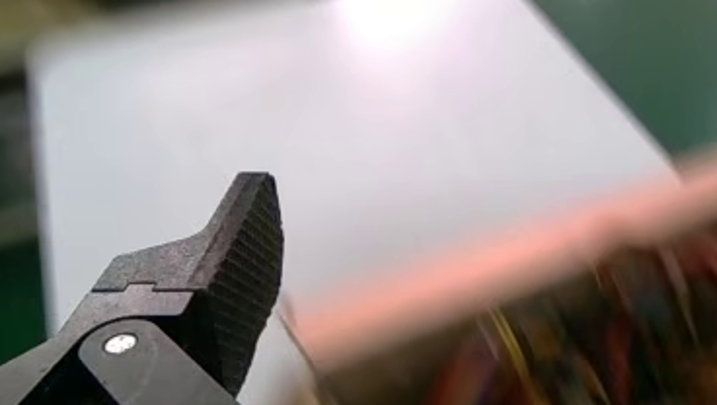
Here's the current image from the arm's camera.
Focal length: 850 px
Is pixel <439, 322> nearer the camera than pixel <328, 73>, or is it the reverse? Pixel <439, 322>
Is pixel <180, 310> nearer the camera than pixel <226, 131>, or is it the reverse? Pixel <180, 310>
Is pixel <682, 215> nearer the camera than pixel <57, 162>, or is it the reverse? Pixel <682, 215>
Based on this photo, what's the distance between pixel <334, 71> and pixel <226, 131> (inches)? Roughly 5.2 inches
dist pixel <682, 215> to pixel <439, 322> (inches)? Roughly 5.4 inches
